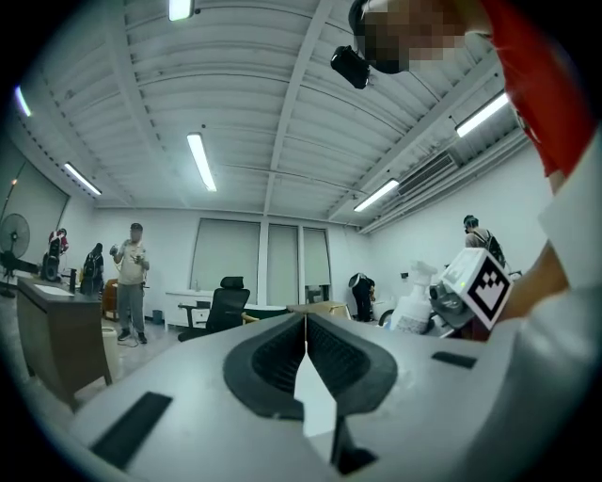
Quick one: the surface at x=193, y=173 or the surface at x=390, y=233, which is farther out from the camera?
the surface at x=390, y=233
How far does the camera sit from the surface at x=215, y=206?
3.07 m
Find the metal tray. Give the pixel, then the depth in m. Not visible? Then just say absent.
absent
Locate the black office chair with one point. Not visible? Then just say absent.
x=223, y=304
